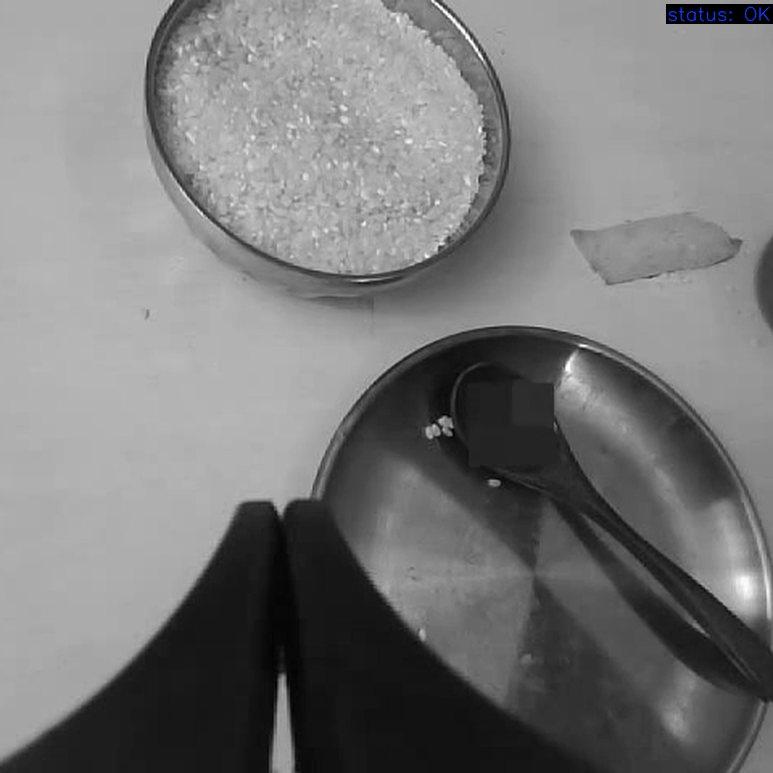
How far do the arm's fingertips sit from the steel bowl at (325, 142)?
About 205 mm
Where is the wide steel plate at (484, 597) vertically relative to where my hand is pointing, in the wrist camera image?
Down 131 mm
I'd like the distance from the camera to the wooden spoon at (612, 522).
About 319 mm
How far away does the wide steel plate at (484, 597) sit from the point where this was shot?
About 317 mm
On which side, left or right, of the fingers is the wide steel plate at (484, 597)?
Right
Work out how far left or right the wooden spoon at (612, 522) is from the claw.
Right 135 mm
